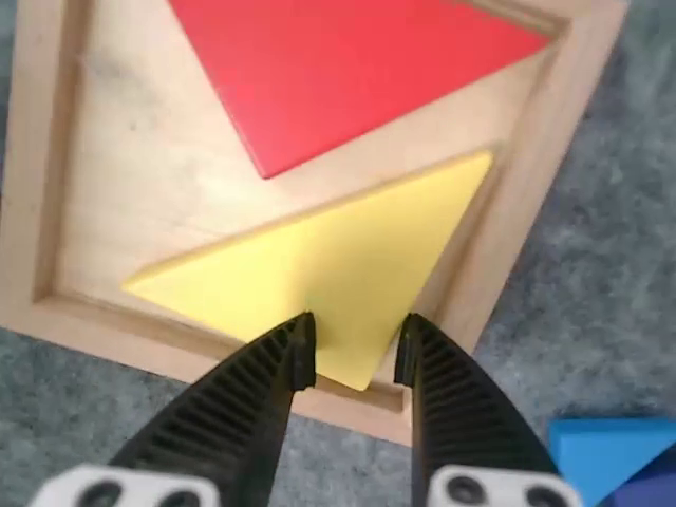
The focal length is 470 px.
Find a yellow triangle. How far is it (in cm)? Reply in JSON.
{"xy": [338, 265], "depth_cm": 12.2}
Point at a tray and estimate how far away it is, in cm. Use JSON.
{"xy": [25, 158], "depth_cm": 11.9}
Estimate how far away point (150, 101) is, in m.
0.11
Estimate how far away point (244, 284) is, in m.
0.12
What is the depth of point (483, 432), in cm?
8.7
